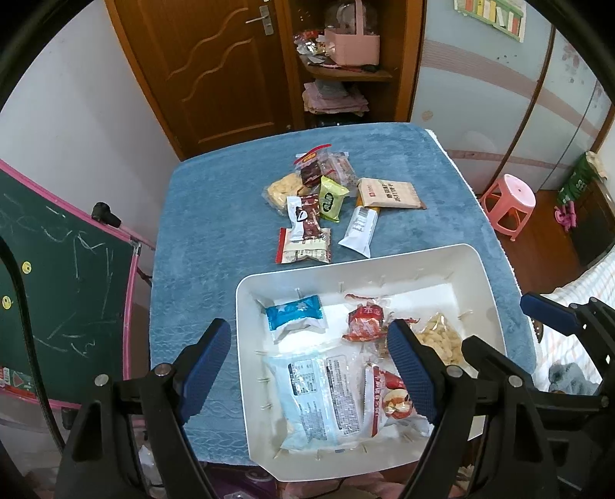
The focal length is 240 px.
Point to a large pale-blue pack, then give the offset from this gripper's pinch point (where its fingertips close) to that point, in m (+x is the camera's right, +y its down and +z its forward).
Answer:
[319,399], offset (0.017, 0.128, 0.116)

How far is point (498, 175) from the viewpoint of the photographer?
1.030 m

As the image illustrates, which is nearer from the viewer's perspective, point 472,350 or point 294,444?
point 472,350

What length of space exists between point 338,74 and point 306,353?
867mm

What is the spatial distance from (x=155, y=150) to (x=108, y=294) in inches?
40.99

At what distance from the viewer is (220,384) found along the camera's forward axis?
29.3 centimetres

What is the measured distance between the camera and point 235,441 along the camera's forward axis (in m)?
0.253

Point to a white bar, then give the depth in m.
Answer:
(359,230), 0.357 m

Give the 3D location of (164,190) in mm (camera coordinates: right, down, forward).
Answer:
(-860, -437, 1212)

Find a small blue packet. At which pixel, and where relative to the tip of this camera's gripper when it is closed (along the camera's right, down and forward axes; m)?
(294, 317), offset (-0.014, 0.037, 0.173)

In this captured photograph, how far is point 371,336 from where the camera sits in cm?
27.4

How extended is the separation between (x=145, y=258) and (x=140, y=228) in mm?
155

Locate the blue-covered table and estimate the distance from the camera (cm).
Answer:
(215, 215), 42.5 cm

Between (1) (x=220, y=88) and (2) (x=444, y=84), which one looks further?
(1) (x=220, y=88)

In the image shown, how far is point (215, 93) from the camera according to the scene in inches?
41.08

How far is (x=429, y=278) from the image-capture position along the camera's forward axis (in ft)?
1.051

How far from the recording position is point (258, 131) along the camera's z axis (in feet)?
4.466

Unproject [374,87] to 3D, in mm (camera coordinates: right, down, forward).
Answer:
(296, -753, 786)

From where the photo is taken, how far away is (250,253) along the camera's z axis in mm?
382

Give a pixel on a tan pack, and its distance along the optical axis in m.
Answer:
(390,194), 0.379 m

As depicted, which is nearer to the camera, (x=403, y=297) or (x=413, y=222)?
(x=403, y=297)

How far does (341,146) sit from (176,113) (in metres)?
1.249

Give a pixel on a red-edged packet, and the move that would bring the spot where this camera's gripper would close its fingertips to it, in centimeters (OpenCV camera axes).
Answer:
[304,250], offset (-0.2, -5.3, 22.7)
